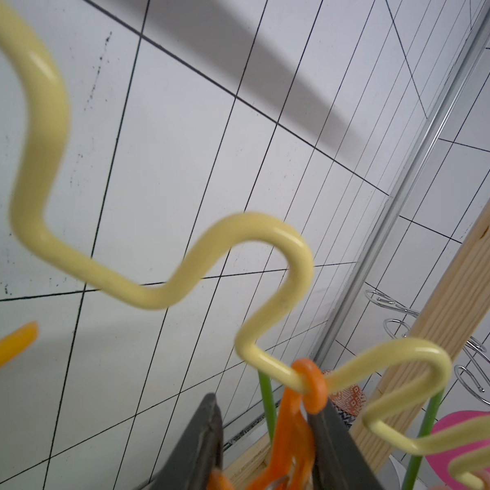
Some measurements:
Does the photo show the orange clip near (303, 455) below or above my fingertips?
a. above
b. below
b
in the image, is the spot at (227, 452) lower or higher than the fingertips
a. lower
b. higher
a
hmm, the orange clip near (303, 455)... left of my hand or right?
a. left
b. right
b
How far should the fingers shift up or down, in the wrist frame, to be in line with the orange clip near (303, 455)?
8 mm down.
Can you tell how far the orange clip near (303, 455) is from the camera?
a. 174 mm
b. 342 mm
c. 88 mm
c
